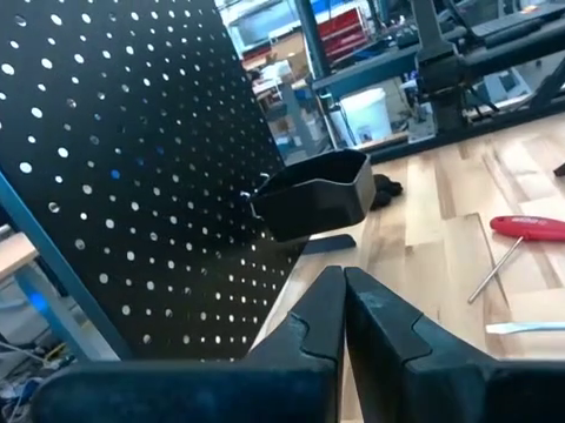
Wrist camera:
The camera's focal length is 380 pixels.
Gripper-frame vertical error to the peg board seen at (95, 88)?
A) down 4.9 cm
B) up 4.9 cm
B) up 4.9 cm
My fingers vs the peg board: how far apart, left to right?
A) left 15.5 cm
B) right 15.5 cm
A) left 15.5 cm
Which way is the screwdriver seen at (530, 228), left or right of the gripper jaws?
A) left
B) right
B) right
Quick one: depth of the peg board?
A) 25.5 cm
B) 43.1 cm
A) 25.5 cm
